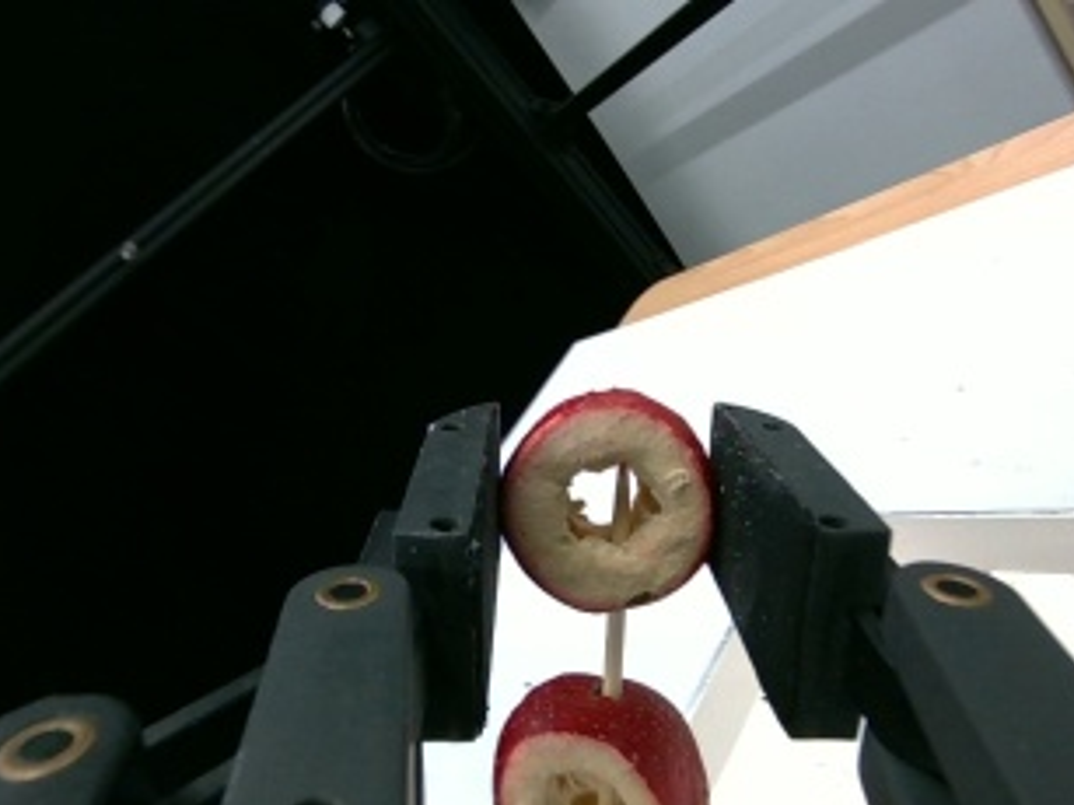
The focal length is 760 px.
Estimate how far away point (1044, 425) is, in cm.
24.4
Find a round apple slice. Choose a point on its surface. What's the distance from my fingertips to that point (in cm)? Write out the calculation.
Where the fingertips would meet: at (601, 463), depth: about 11.2 cm
Round apple slice: at (606, 568), depth: about 8.6 cm
Forward = object depth - fingertip depth = 8.6 - 11.2 = -2.6 cm
Right of the fingertips: about -0.1 cm
Down from the fingertips: about 1.0 cm
Total distance = sqrt(forward^2 + right^2 + down^2) = sqrt((-2.6)^2 + (-0.1)^2 + 1.0^2) = 2.8 cm
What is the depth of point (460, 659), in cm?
7.3
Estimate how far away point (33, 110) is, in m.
1.006
